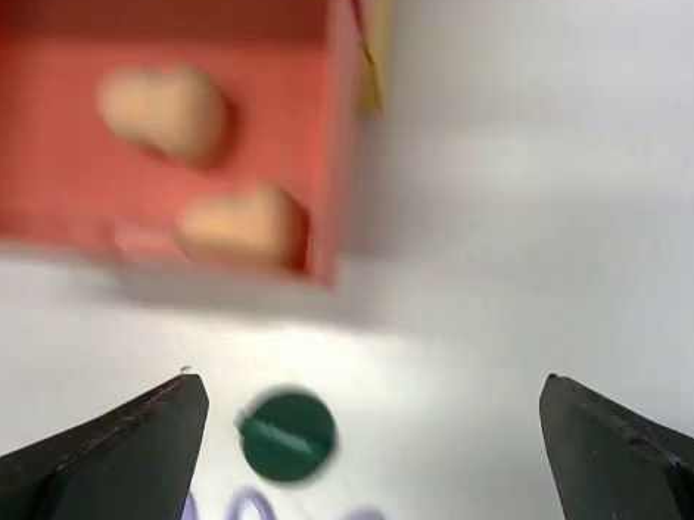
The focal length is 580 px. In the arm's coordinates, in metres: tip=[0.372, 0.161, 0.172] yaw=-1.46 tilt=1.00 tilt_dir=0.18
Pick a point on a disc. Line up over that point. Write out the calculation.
Disc: at (288, 433)
Spot straight below the gripper: (405, 387)
Gap right in the image ≈ -0.064 m
Gap up in the image ≈ -0.024 m
Image right, in the arm's axes = (cos(yaw), sin(yaw)) = (cos(-1.46), sin(-1.46)) = (0.111, -0.994)
Image up, in the arm's axes = (-sin(yaw), cos(yaw)) = (0.994, 0.111)
Move = gap right × image right + gap up × image up = -0.064 × (0.111, -0.994) + (-0.024) × (0.994, 0.111) = (-0.031, 0.061) m
New position = tip + move = (0.372, 0.161) + (-0.031, 0.061) = (0.341, 0.222) m
Distance to move = √((-0.031)² + 0.061²) = 0.068 m
Lined up before the move (within 0.02 m)? 0.068 ≥ 0.02, so no
